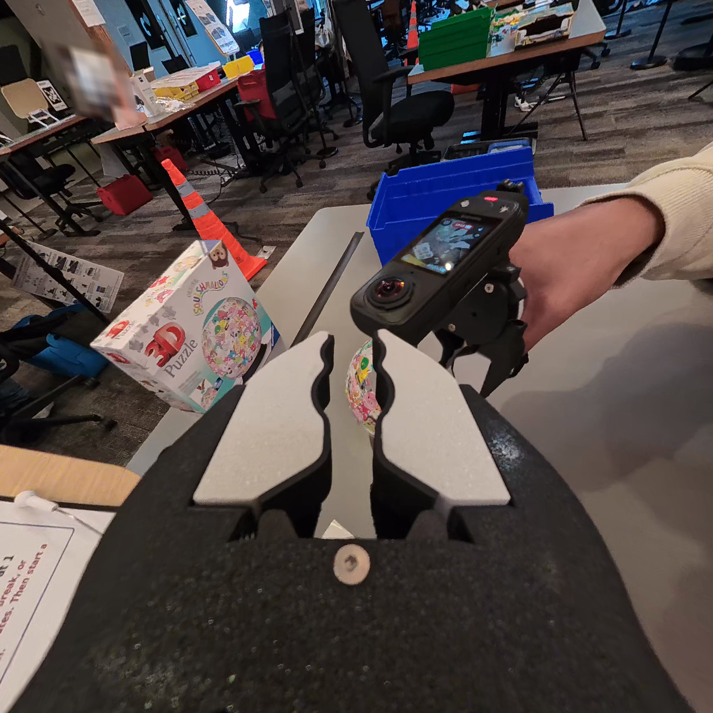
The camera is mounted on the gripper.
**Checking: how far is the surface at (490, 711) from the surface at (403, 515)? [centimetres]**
3.8 cm

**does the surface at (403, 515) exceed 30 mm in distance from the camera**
Yes

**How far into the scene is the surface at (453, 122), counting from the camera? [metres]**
2.801 m

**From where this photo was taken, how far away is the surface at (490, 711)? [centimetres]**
3.6 cm

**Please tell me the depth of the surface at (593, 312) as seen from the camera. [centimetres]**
41.9 cm

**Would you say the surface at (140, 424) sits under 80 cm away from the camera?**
No

